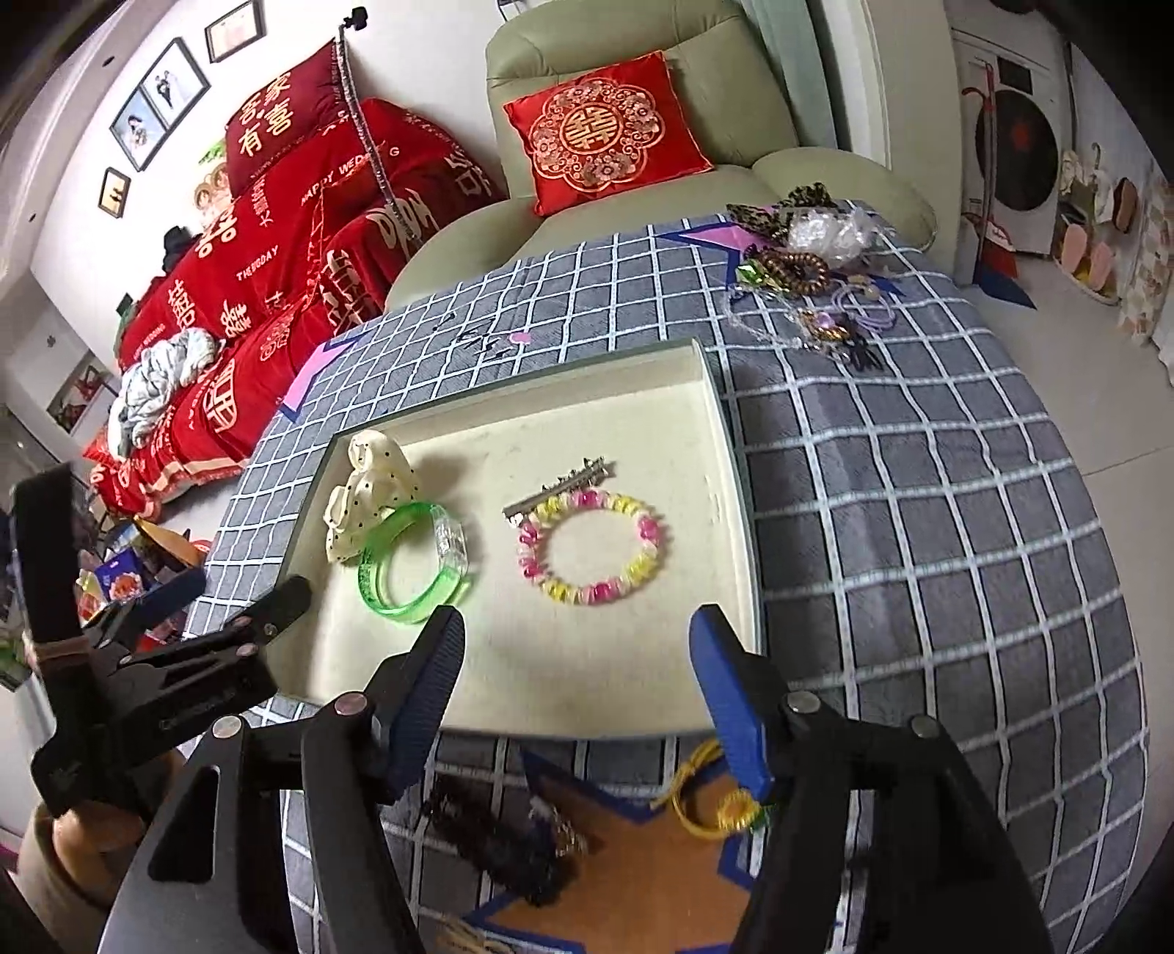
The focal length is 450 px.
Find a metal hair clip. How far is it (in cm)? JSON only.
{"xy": [593, 472], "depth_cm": 25.1}
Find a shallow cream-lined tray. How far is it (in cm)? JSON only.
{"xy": [548, 667], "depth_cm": 20.4}
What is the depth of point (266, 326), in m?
1.16
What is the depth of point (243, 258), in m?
1.29
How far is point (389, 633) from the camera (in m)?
0.24
